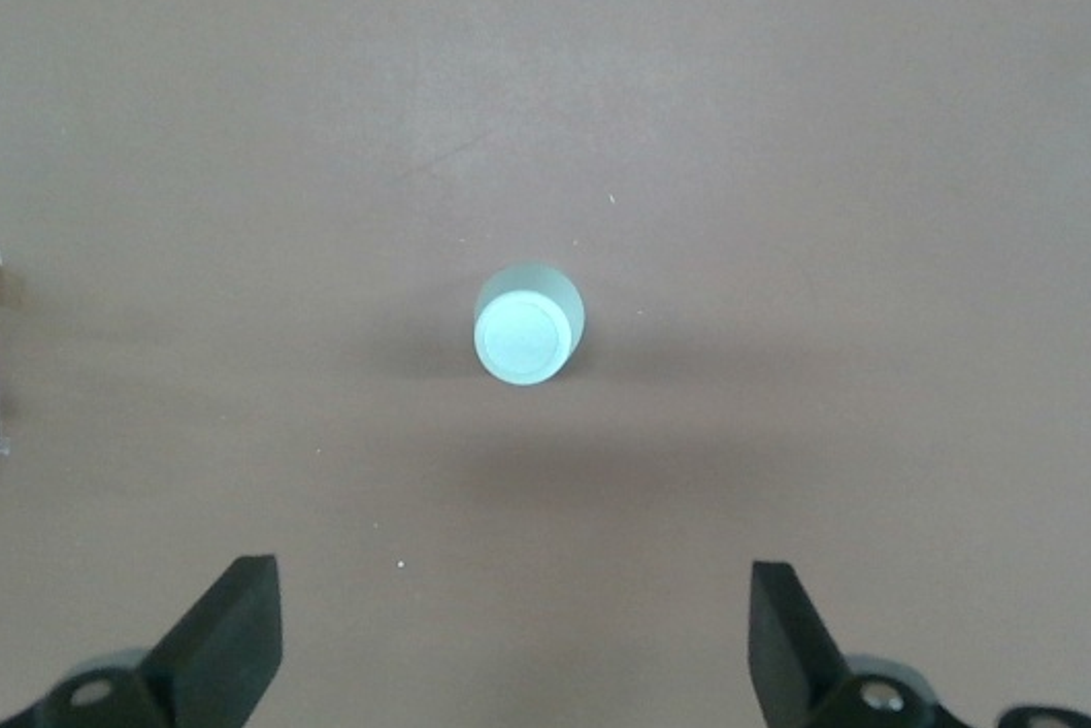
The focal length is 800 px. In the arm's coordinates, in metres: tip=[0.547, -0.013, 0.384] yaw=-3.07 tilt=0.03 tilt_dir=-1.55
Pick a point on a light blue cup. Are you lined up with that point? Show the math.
Light blue cup: at (526, 308)
Where the gripper would land: (552, 347)
Offset right in the picture ≈ -0.013 m
Offset up in the picture ≈ 0.024 m
Picture right, in the arm's axes = (cos(yaw), sin(yaw)) = (cos(-3.07), sin(-3.07)) = (-0.997, -0.072)
Picture up, in the arm's axes = (-sin(yaw), cos(yaw)) = (0.072, -0.997)
Move = offset right × picture right + offset up × picture up = -0.013 × (-0.997, -0.072) + 0.024 × (0.072, -0.997) = (0.015, -0.023) m
Goal = tip + move = (0.547, -0.013) + (0.015, -0.023) = (0.562, -0.036) m
Length of the move = √(0.015² + (-0.023)²) = 0.027 m
Lined up (within 0.02 m)? 0.027 ≥ 0.02, so no
